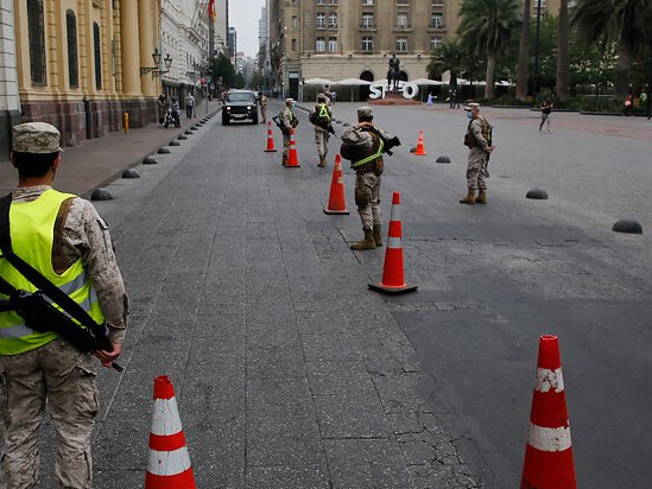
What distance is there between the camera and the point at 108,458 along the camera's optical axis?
389cm

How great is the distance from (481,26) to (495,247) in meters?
70.4

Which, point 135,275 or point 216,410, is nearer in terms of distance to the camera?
point 216,410

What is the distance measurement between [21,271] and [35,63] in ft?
70.0

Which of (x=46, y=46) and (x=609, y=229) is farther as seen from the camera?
(x=46, y=46)

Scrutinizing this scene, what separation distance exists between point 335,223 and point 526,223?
2622mm

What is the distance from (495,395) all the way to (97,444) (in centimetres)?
235

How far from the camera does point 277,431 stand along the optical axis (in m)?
4.24

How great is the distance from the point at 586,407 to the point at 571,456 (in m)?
1.62

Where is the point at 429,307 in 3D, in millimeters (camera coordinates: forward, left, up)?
(6723, -865, -535)

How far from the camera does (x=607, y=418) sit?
4553 millimetres

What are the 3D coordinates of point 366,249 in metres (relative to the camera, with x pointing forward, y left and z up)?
(9.04, -0.45, -0.06)

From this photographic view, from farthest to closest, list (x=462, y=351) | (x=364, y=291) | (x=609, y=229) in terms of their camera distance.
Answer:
(x=609, y=229) → (x=364, y=291) → (x=462, y=351)

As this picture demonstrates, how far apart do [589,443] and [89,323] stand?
2.70 meters

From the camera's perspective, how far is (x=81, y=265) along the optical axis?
9.82ft

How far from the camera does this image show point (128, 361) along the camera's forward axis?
17.4ft

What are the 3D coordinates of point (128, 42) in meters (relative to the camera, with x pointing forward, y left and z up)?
(35.55, 8.99, 9.24)

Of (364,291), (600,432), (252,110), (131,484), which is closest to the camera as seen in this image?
(131,484)

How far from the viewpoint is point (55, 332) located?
9.69ft

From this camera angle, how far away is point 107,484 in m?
3.64

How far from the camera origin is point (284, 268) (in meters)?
8.10

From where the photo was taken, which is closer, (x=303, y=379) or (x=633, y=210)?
(x=303, y=379)

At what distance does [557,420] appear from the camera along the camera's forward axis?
10.4ft
